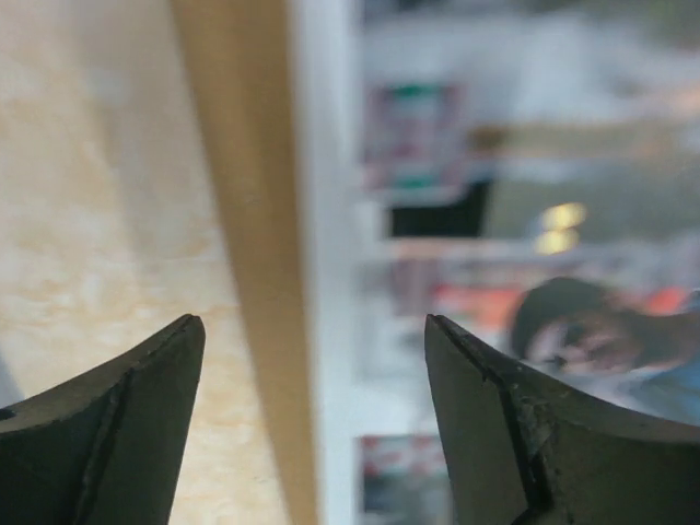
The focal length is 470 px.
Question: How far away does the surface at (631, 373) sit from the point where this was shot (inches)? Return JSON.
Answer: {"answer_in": 7.1}

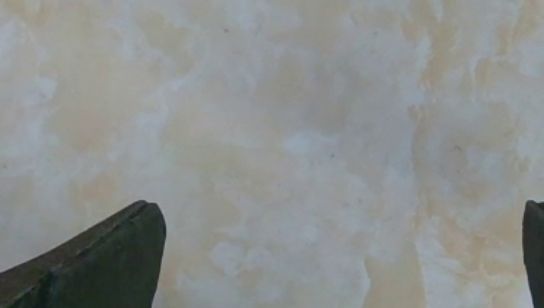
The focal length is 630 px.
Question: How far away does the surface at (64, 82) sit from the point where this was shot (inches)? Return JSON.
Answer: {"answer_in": 13.1}

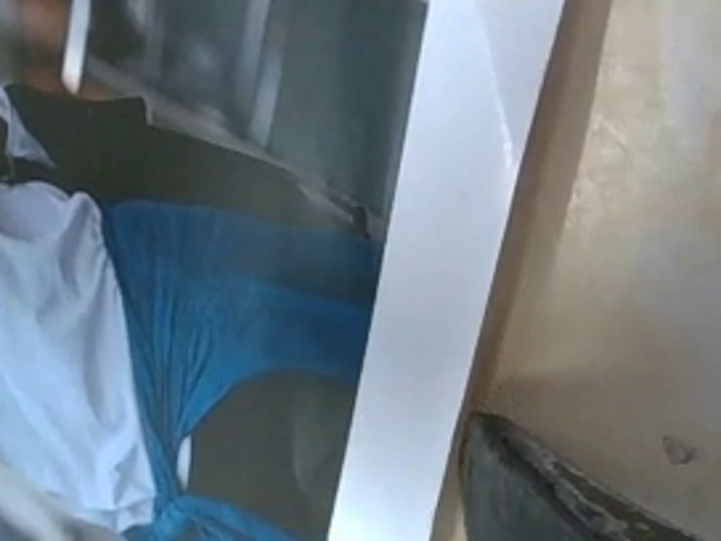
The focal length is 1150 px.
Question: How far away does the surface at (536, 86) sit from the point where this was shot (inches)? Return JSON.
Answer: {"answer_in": 5.3}

